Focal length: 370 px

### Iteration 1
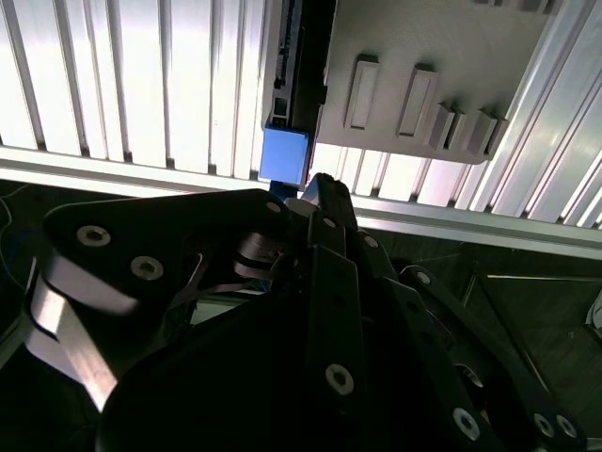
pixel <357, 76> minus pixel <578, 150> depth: -47 mm
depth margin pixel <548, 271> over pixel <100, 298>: 1334 mm
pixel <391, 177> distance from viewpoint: 357 mm

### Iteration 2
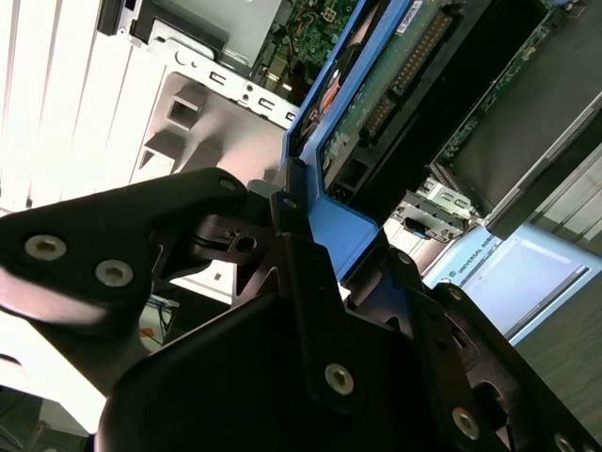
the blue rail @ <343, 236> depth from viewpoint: 133 mm
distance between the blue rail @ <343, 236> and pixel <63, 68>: 442 mm
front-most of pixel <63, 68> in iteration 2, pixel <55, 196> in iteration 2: pixel <63, 68> in iteration 2
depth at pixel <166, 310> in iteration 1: 73 mm
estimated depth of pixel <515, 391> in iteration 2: 92 mm
